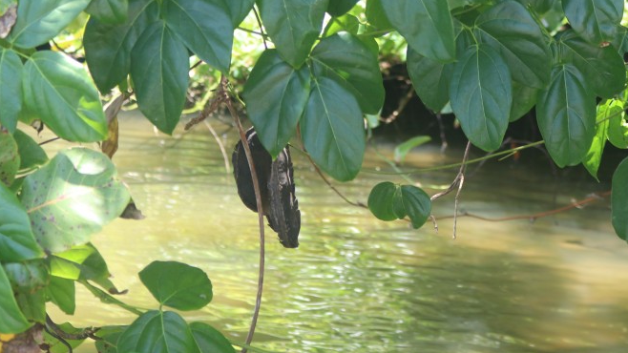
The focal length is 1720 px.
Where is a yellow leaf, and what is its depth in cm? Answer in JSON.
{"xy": [6, 343], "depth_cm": 156.6}
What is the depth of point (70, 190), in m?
1.445
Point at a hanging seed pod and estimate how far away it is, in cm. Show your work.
Position in the image: (269, 188)
Edges: (245, 133), (296, 245)
Span in the image = sqrt((296 - 245)^2 + (245 - 133)^2) = 123 px
Actual span ≈ 14.1 cm
Depth = focal length * actual span / span in the image = 1720 * 14.1 / 123 = 197.2 cm
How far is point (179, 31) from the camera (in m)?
1.546
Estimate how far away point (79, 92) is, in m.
1.433
